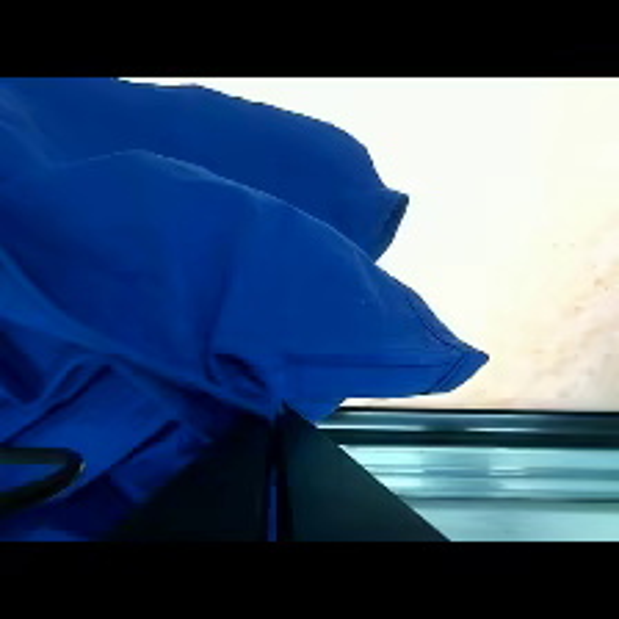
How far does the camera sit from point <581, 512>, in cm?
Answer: 45.1 cm
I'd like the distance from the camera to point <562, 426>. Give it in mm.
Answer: 437 mm
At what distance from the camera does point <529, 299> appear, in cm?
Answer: 41.5 cm
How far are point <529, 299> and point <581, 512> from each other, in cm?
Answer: 16.1 cm
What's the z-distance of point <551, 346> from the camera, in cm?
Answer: 42.3 cm
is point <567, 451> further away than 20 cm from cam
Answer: yes
